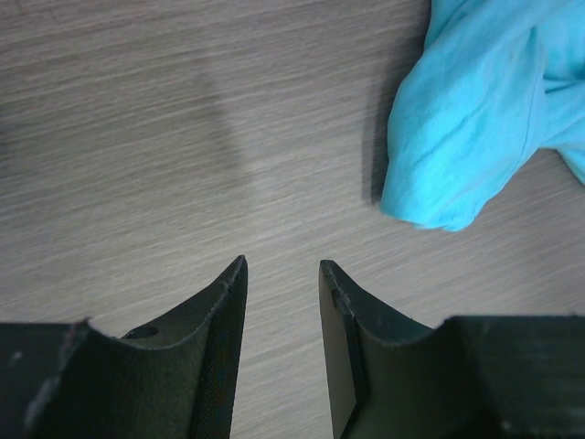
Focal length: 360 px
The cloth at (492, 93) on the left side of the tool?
No
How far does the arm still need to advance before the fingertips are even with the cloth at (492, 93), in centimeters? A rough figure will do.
12 cm
